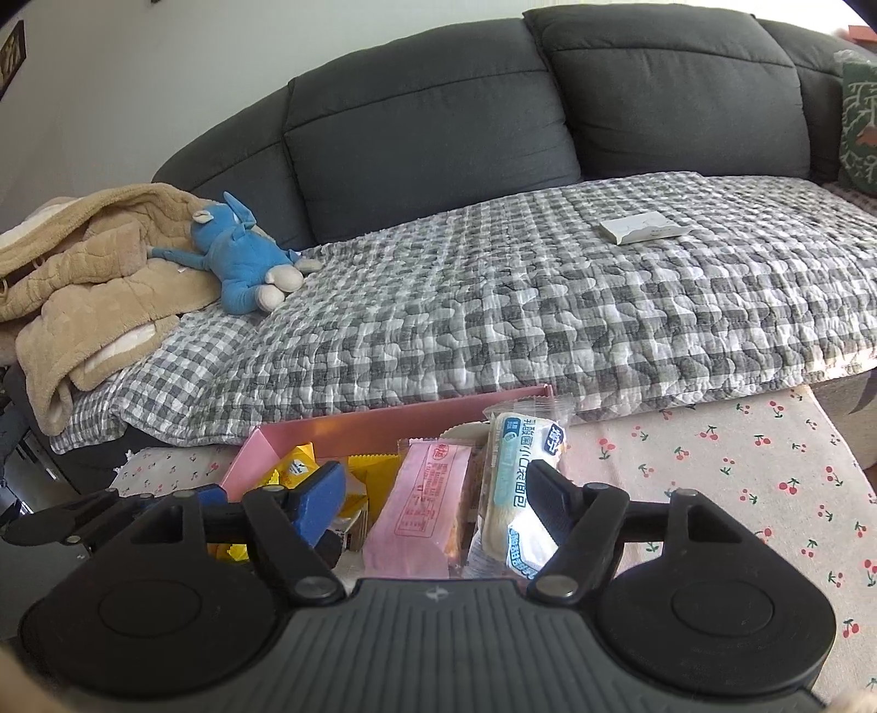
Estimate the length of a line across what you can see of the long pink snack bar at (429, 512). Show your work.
True span: about 3.4 cm
Edge pixels: (384, 506), (460, 517)
Span in the image = sqrt((460 - 384)^2 + (517 - 506)^2) = 77 px
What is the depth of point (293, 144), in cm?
73.8
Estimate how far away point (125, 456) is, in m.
0.445
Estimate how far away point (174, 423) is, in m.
0.435
